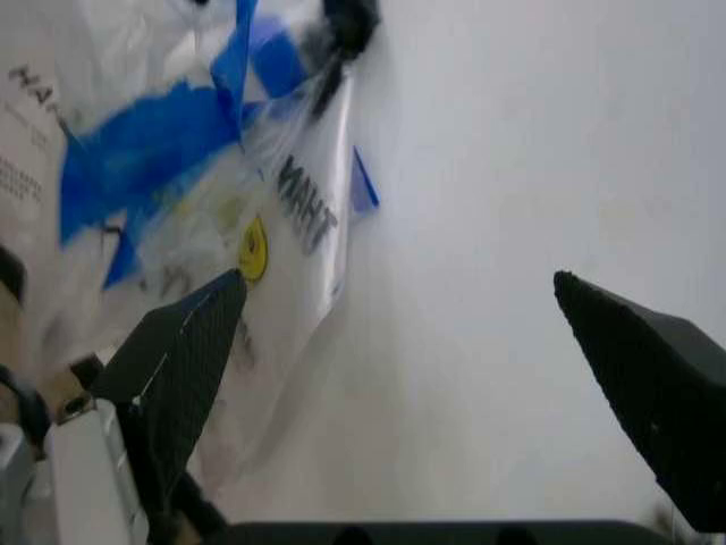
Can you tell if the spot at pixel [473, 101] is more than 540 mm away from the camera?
No
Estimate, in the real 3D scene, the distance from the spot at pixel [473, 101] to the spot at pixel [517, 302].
169 mm
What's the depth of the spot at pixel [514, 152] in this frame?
382 mm
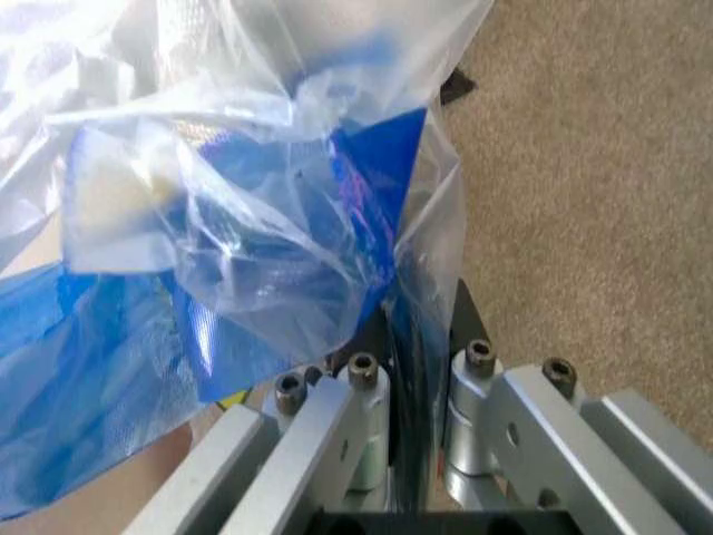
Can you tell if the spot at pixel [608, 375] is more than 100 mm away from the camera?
Yes
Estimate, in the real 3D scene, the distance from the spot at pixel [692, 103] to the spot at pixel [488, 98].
185 mm
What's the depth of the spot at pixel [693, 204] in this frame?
300 mm
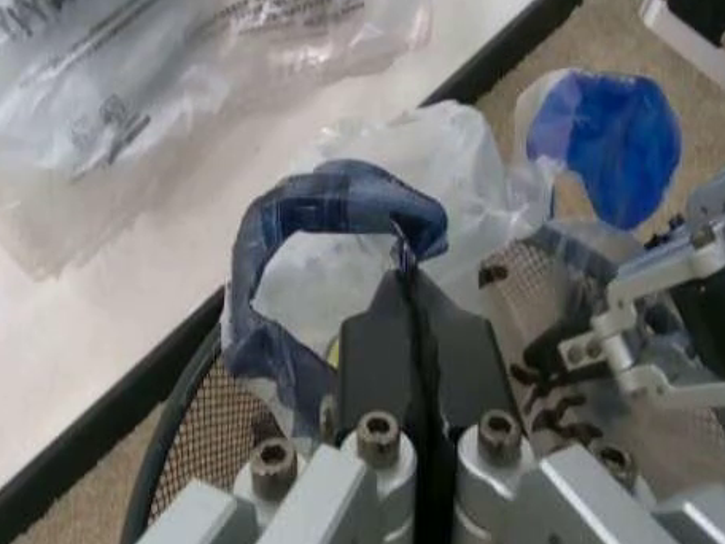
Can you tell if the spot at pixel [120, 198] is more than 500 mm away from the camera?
No
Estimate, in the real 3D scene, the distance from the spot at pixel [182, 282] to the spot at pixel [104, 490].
175 mm
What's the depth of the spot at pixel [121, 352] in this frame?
487 mm
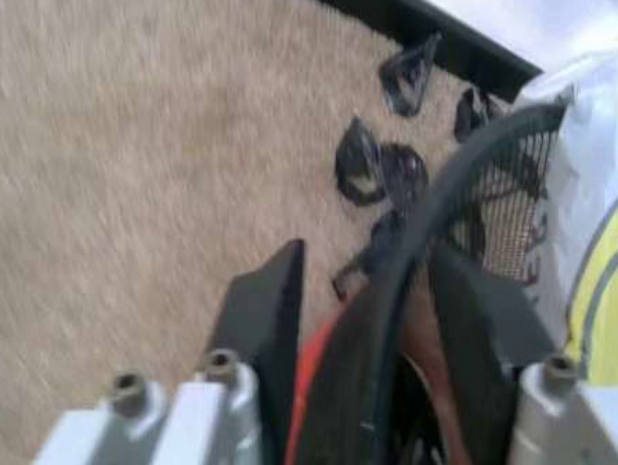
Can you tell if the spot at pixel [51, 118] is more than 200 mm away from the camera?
Yes
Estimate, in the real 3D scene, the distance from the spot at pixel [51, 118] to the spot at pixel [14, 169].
40 mm
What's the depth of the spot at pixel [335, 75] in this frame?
462 mm
